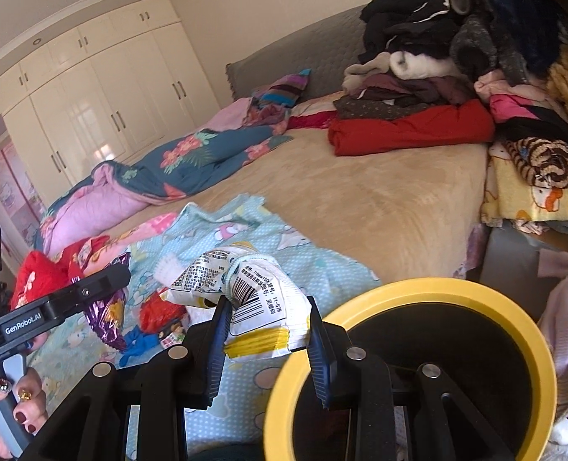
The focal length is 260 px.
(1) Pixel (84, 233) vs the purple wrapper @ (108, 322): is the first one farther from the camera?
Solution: yep
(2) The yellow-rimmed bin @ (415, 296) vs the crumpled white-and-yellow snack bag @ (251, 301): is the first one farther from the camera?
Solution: yep
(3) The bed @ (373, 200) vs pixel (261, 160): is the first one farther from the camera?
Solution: nope
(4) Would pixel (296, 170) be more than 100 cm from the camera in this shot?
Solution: nope
